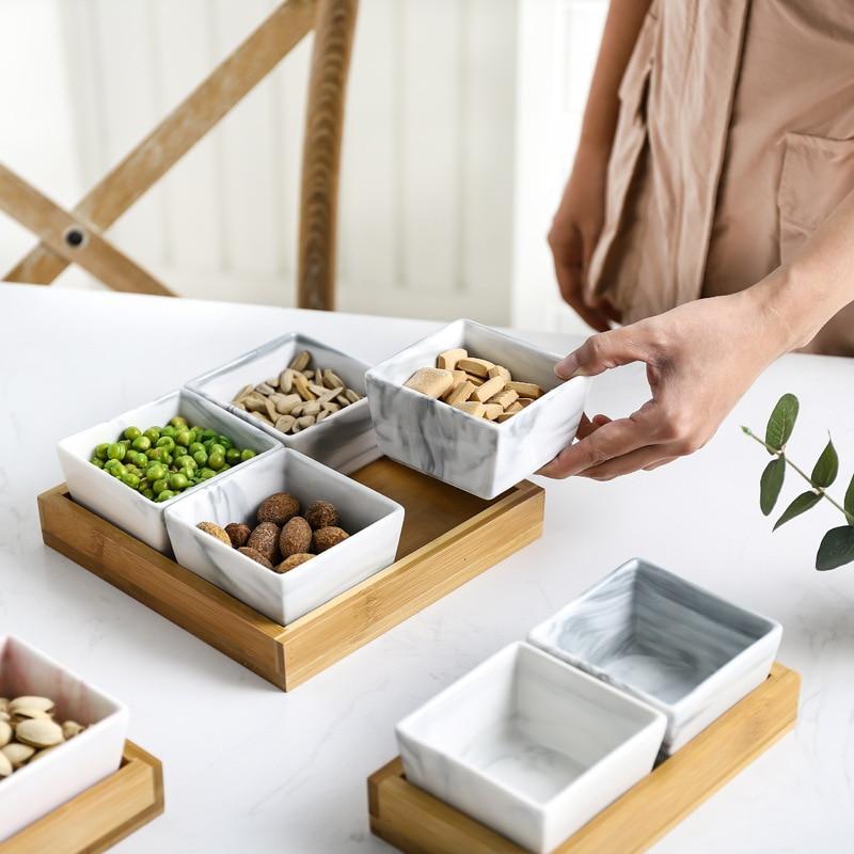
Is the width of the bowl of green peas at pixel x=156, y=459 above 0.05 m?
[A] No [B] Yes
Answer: B
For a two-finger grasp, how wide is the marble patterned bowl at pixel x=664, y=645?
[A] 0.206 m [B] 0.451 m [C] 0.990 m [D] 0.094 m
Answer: D
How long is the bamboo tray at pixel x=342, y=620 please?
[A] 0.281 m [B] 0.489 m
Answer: A
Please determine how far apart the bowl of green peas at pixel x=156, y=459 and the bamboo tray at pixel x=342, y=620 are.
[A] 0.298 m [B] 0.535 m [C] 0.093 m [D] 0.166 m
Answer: D
